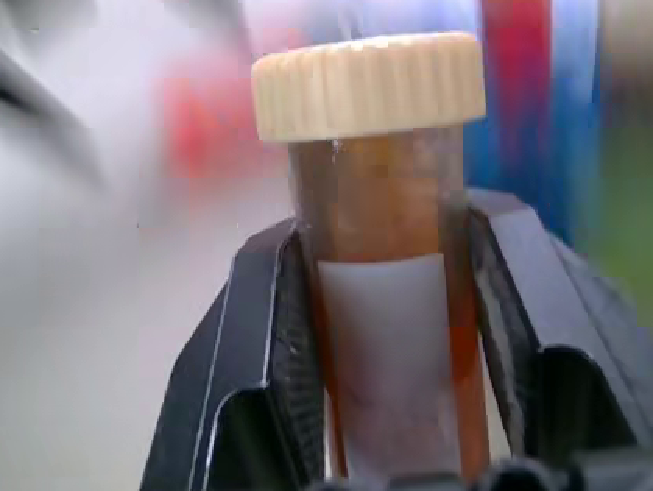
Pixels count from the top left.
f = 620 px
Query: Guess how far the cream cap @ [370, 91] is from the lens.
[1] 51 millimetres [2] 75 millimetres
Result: [2]
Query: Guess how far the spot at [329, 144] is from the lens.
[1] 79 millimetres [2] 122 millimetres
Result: [1]
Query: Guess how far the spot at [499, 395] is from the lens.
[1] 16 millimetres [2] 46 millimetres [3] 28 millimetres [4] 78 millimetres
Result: [4]
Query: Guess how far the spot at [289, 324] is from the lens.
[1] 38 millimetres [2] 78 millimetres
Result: [2]
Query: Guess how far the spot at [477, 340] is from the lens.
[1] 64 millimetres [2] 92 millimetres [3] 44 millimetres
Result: [2]
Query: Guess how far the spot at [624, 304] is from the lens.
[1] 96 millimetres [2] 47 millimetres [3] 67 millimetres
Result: [3]
